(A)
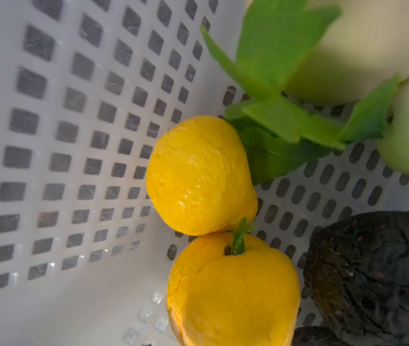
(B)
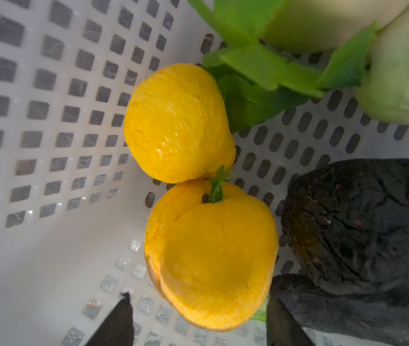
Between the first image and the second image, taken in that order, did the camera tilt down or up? Down.
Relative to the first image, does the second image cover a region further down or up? Down.
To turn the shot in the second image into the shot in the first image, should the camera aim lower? No.
